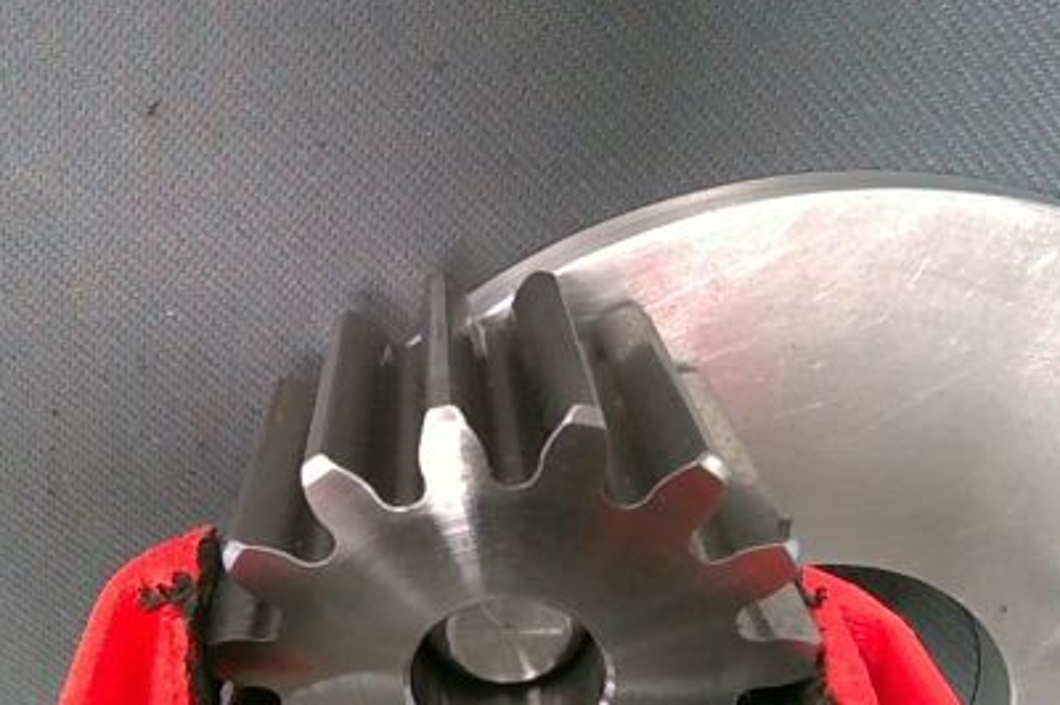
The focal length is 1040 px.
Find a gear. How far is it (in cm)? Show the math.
Pixel: (510, 629)
Edge pixels: (277, 694), (748, 470)
Apparent size = √((748 - 277)² + (694 - 470)²) = 522 px
Physical size ≈ 4.2 cm
Distance = focal length · physical size / apparent size = 1040 · 4.2 / 522 = 8.4 cm
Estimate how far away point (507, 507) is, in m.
0.074
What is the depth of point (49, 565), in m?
0.129
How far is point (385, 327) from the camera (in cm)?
11.6
